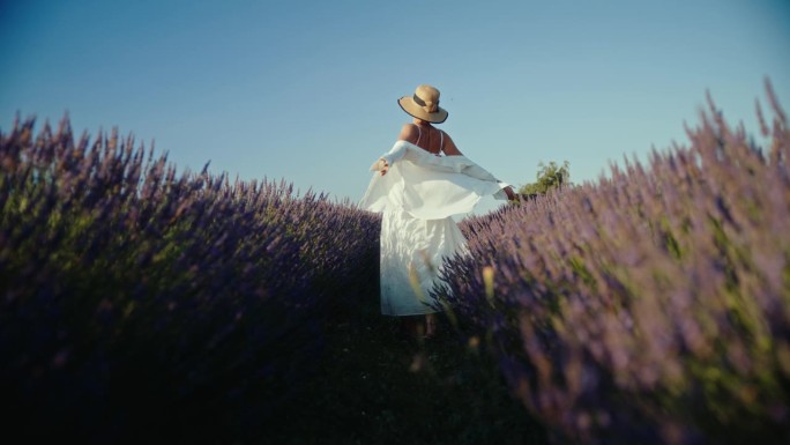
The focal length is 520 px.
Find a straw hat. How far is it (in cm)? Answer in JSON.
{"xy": [424, 104], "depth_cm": 370.1}
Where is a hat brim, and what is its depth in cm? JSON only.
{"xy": [422, 112], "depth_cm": 365.6}
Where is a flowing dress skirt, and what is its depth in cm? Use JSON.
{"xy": [414, 260], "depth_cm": 352.3}
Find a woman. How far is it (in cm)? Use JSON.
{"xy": [423, 207], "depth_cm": 356.7}
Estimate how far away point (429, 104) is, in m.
3.640
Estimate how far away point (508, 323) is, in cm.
193.1
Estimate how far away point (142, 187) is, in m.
1.978
